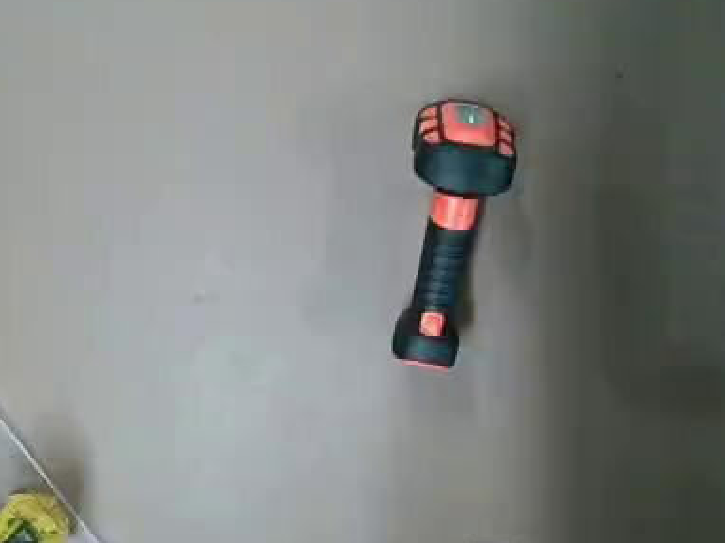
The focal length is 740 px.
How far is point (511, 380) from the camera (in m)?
0.598
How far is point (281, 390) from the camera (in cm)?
62.1
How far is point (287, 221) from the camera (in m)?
0.596
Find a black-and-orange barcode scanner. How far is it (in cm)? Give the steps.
Pixel: (462, 139)
Opposite edges: (443, 366), (468, 104)
Span in pixels = √((468 − 443)² + (366 − 104)²) = 263 px
True span ≈ 18.5 cm
Distance = focal length × true span ÷ span in pixels = 740 × 18.5 ÷ 263 = 52.1 cm
